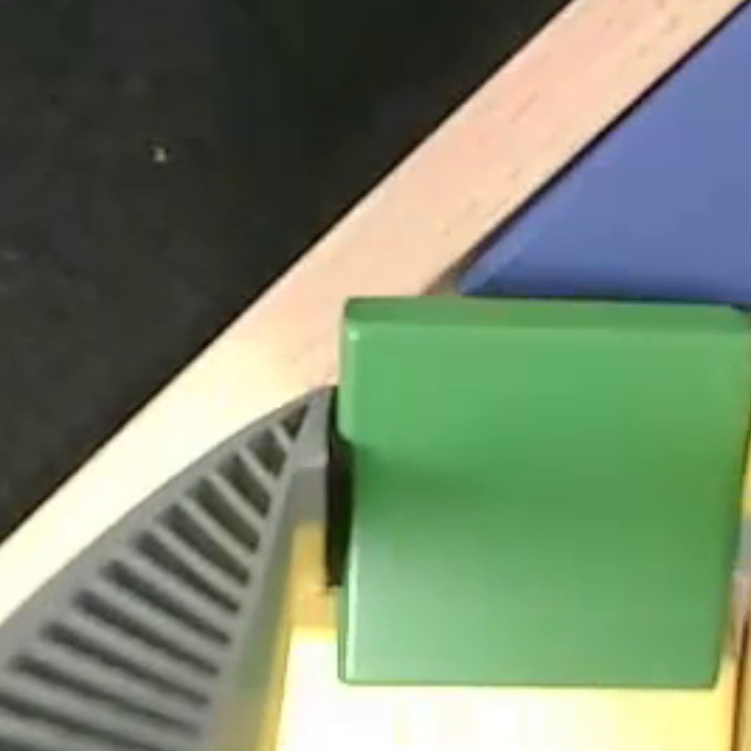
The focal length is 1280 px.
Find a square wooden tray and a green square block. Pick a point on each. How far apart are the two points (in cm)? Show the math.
Square wooden tray: pixel (513, 127), depth ~ 12.6 cm
Green square block: pixel (544, 547), depth ~ 11.9 cm
Difference in the image plane ~ 4.0 cm
Depth difference = 12.6 - 11.9 = 0.7 cm
Distance = sqrt(difference in the image plane**2 + depth difference**2) = sqrt(4.0**2 + 0.7**2) = 4.1 cm
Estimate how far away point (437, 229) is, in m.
0.13
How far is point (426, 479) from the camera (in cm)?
11.7
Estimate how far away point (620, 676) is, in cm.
12.3
